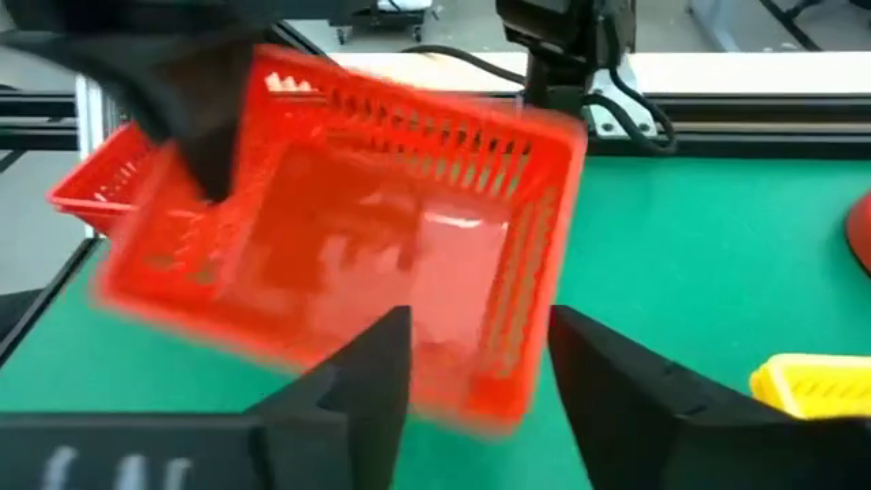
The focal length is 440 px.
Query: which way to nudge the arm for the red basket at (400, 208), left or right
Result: left
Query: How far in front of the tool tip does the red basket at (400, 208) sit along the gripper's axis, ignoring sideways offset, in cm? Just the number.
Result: 10.4
